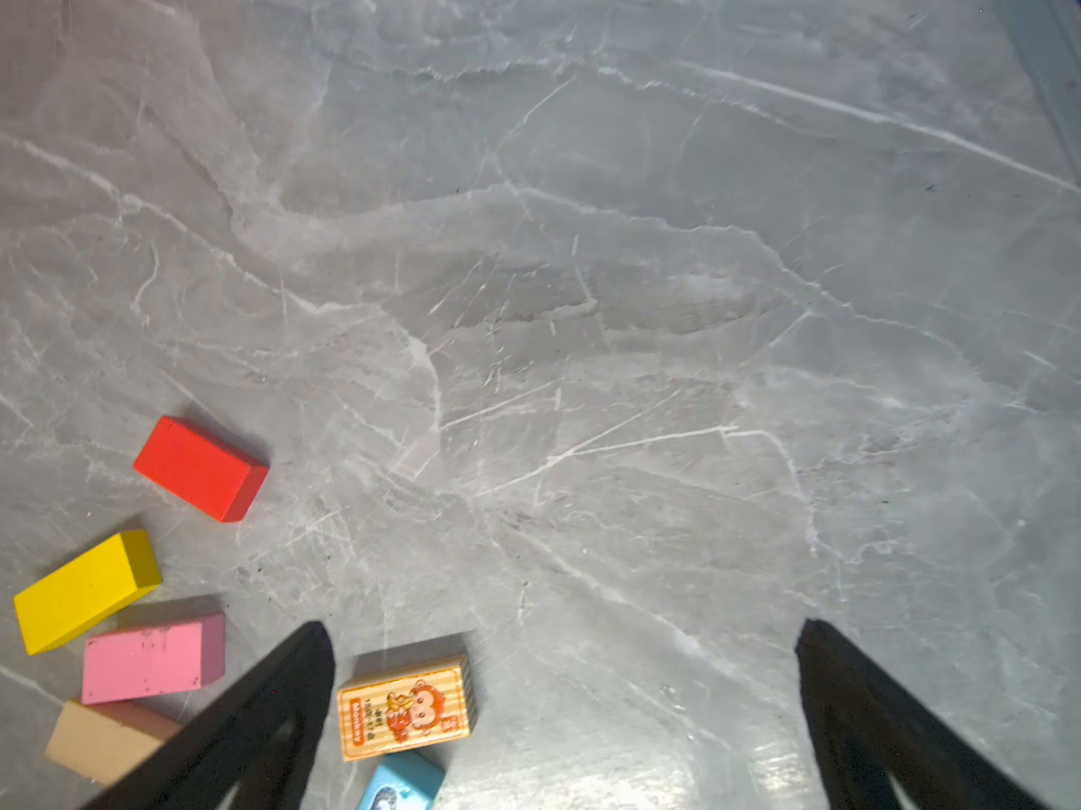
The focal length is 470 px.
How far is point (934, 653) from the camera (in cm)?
22.0
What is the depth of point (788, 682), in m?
0.222
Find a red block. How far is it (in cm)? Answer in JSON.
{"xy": [207, 472], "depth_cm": 24.5}
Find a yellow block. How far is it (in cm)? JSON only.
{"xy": [113, 574], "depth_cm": 24.0}
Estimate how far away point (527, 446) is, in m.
0.251
